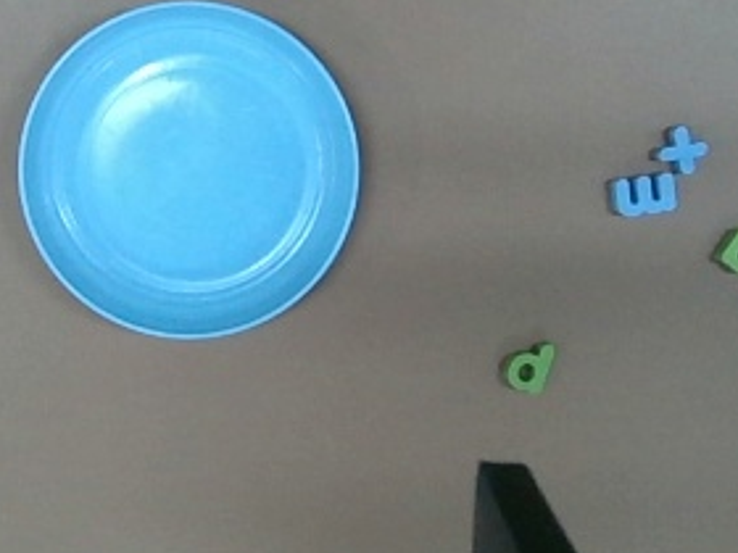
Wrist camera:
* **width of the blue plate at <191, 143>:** 19.9 centimeters
